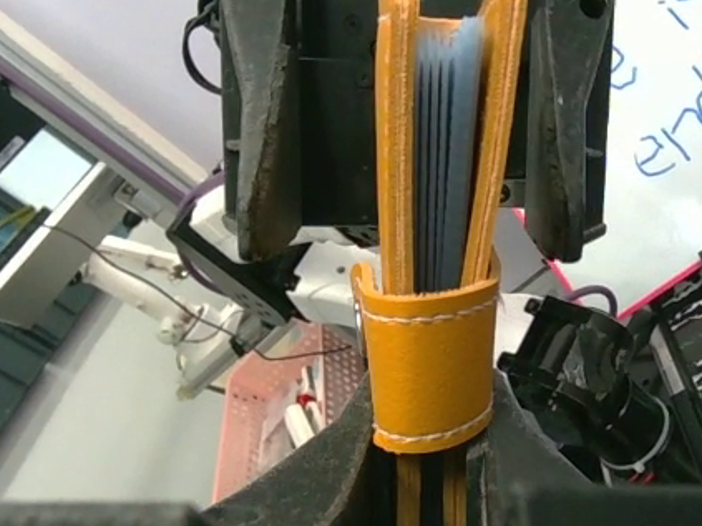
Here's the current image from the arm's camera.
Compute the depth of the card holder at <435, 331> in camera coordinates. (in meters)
0.095m.

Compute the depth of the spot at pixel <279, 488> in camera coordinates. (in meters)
0.083m.

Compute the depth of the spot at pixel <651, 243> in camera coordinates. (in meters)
0.600m.

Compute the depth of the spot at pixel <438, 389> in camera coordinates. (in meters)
0.097m.

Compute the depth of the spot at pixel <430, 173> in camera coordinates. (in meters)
0.096m.

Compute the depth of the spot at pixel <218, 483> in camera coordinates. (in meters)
0.929m.

